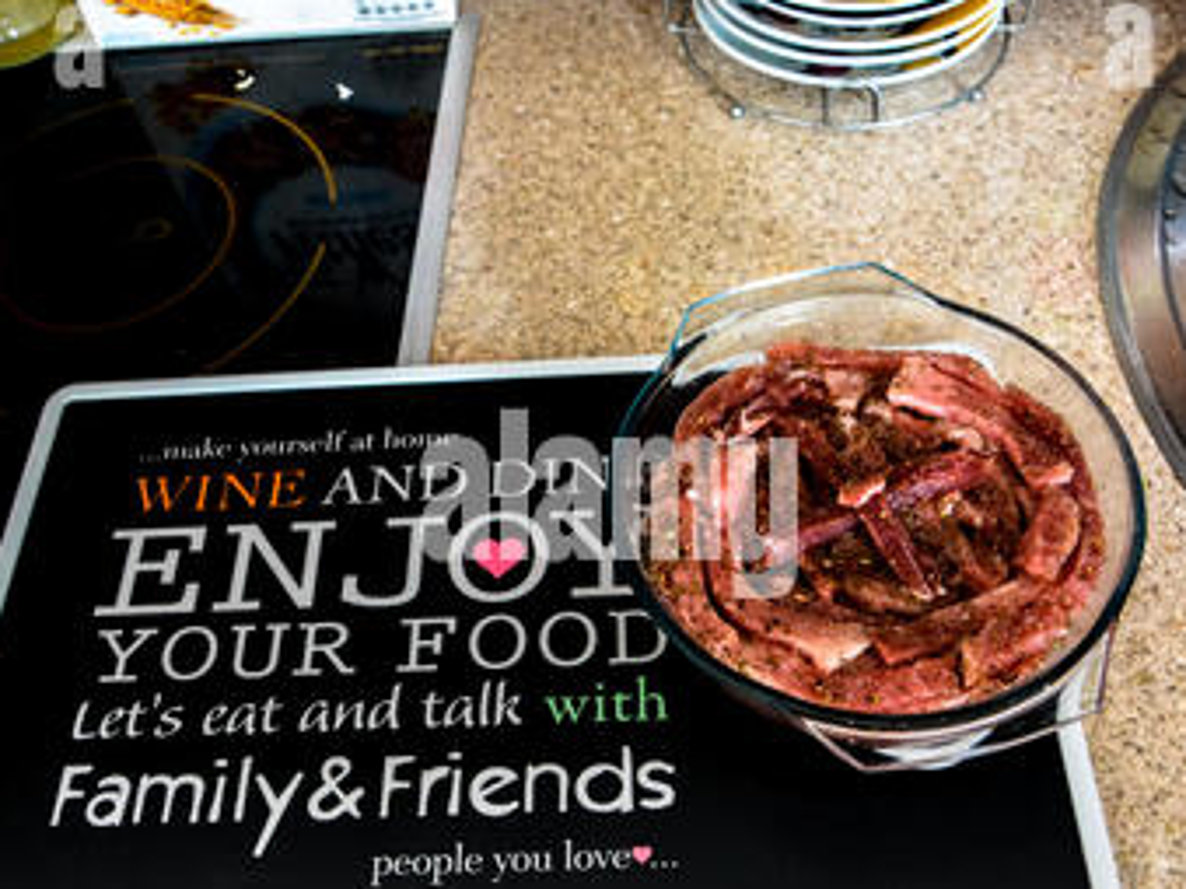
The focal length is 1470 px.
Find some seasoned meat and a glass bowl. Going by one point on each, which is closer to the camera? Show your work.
Seasoned meat: at (883, 530), depth ≈ 49.9 cm
Glass bowl: at (890, 327), depth ≈ 58.4 cm
Depths: 49.9 < 58.4
Closer: seasoned meat
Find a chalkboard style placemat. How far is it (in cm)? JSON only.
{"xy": [418, 726], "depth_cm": 53.5}
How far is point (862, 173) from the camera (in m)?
0.682
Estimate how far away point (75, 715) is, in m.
0.550
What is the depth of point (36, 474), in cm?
61.2
